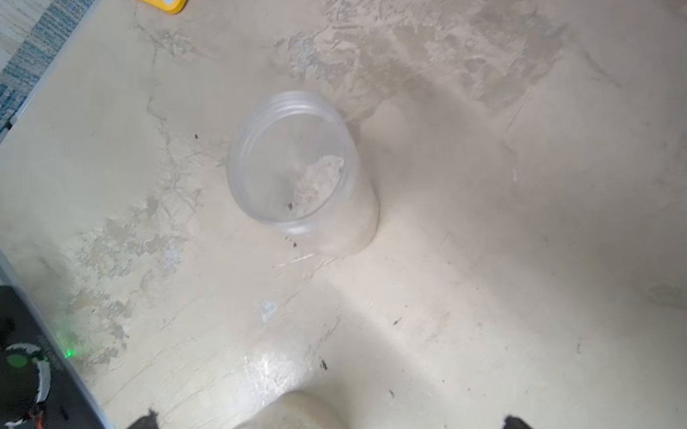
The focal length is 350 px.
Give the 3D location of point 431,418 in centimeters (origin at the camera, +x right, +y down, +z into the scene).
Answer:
(6.3, 13.7, 24.0)

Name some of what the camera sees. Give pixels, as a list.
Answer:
- little pale moldy rice [320,181]

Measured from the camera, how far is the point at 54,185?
0.367m

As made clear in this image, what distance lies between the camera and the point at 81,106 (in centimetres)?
37.9

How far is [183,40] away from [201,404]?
1.080 ft

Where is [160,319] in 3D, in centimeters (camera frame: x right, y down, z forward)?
(-16.9, 9.1, 30.6)

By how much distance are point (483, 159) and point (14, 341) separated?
1.534 ft

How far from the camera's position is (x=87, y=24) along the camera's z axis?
40.0cm

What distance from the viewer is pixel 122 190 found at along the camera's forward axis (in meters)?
0.344

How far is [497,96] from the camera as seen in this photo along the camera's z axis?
0.913 feet

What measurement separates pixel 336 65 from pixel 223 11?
0.454 feet

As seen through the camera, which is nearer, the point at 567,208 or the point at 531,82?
the point at 567,208

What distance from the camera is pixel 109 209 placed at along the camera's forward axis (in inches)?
13.52

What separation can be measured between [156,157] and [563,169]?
1.160ft

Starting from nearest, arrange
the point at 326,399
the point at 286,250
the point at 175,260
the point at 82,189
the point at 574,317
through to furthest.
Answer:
the point at 574,317 < the point at 326,399 < the point at 286,250 < the point at 175,260 < the point at 82,189

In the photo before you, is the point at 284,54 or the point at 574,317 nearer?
the point at 574,317

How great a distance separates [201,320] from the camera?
11.65 inches

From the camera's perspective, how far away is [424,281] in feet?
0.856
